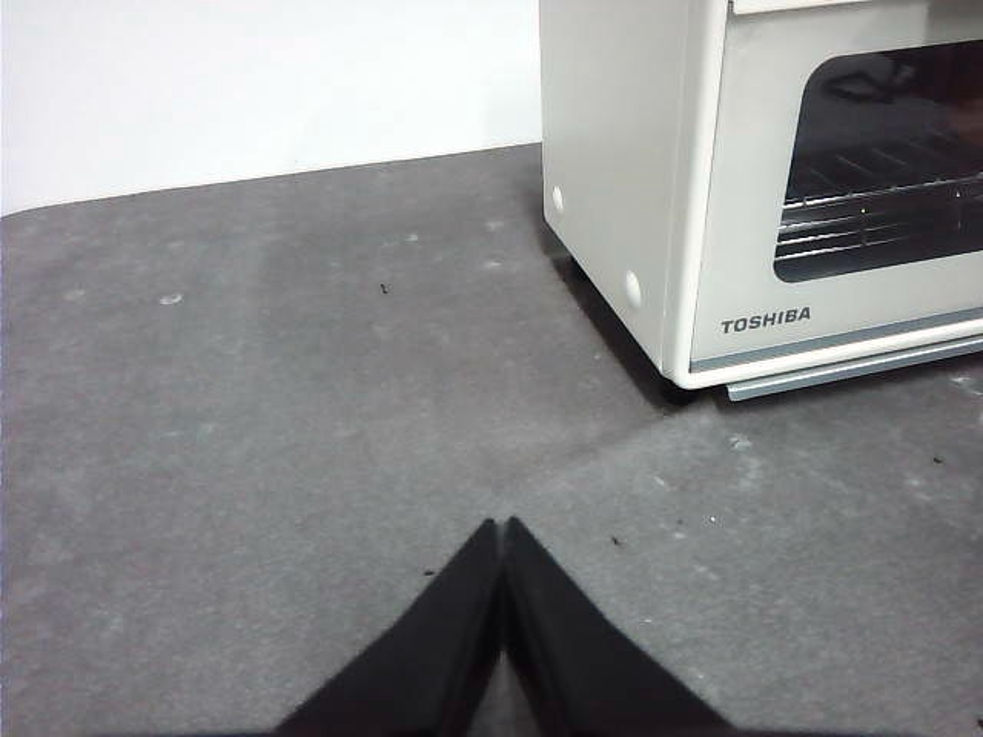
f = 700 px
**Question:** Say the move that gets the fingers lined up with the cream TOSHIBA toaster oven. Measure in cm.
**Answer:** Move 9.4 cm to the right and 5.1 cm up.

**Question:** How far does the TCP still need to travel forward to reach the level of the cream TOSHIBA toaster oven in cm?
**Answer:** The cream TOSHIBA toaster oven: 16.1 cm.

